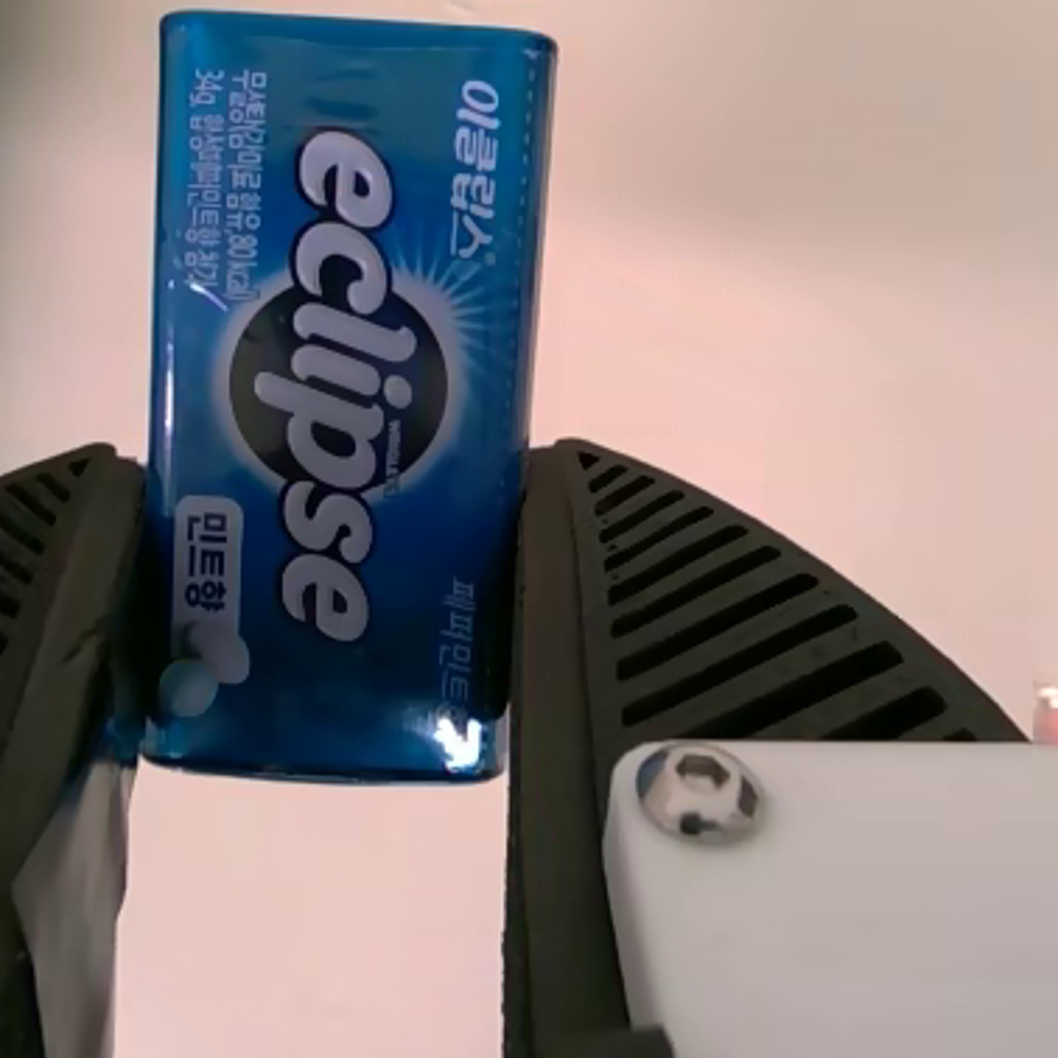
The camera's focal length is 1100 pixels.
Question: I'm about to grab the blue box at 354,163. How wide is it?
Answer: roughly 3.8 centimeters

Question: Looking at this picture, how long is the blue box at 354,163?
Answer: roughly 7.6 centimeters

